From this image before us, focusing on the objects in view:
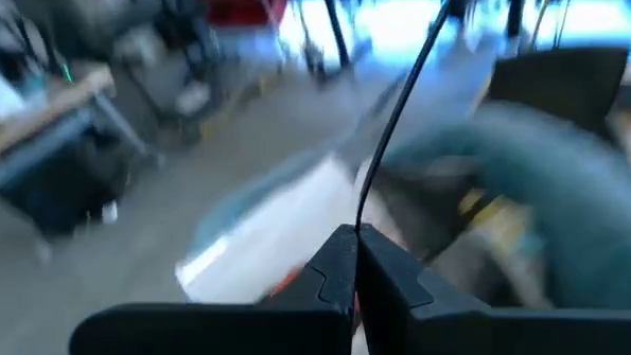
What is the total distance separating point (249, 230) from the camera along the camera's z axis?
0.207 meters

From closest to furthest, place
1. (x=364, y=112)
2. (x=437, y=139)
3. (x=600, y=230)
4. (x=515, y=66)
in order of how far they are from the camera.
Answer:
(x=600, y=230) < (x=437, y=139) < (x=515, y=66) < (x=364, y=112)

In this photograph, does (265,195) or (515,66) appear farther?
(515,66)

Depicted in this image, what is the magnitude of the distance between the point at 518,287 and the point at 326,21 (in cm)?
354.4

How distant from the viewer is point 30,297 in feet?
6.958

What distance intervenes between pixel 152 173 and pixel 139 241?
72.0cm

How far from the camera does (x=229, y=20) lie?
3.714m

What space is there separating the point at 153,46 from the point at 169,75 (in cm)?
48.8

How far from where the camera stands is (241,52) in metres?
3.869

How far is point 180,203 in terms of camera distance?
7.656 ft

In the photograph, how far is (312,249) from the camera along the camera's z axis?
19.6 centimetres

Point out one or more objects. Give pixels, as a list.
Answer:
- thin dark stick [408, 89]

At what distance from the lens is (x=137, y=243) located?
2.183m

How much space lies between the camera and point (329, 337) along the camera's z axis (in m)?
0.034

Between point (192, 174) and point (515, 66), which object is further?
point (192, 174)

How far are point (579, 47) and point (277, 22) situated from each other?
342.2 cm

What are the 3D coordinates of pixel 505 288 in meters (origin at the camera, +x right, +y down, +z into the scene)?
(0.106, 0.062, 0.186)

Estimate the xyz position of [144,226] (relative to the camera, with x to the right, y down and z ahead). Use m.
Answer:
(-1.130, 0.324, 2.285)
